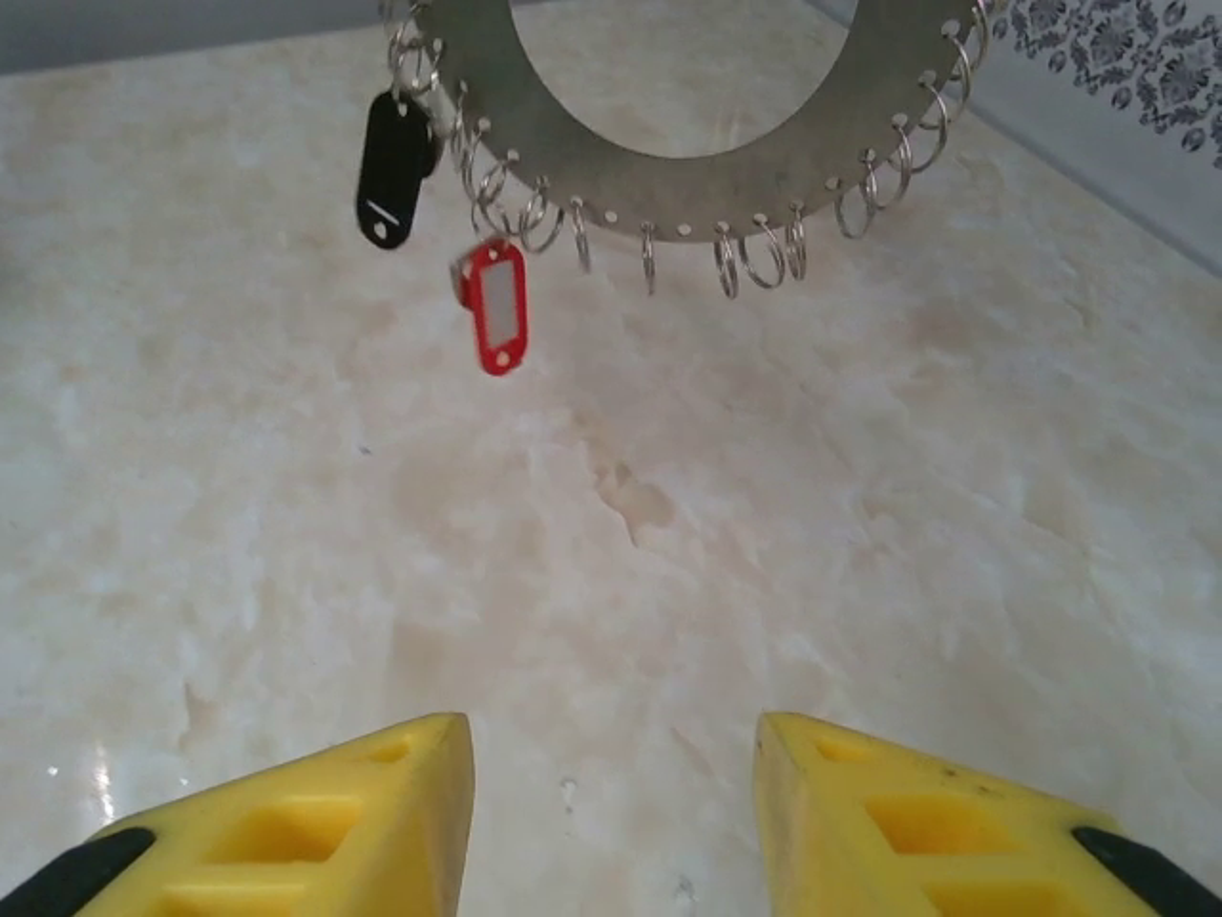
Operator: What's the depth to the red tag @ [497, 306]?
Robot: around 24.8 cm
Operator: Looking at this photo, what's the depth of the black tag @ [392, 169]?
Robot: around 22.3 cm
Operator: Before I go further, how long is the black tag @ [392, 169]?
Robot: around 4.6 cm
